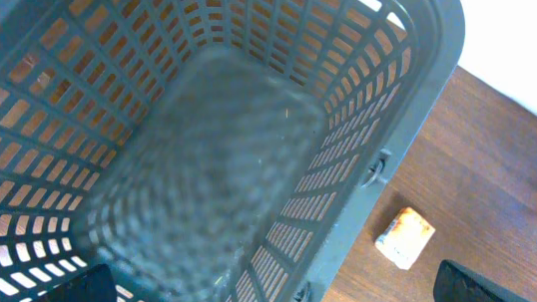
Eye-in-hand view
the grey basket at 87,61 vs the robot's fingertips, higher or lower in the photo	higher
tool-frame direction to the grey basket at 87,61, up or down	up
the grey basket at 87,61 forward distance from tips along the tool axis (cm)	27.3
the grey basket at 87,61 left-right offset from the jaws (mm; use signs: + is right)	-196
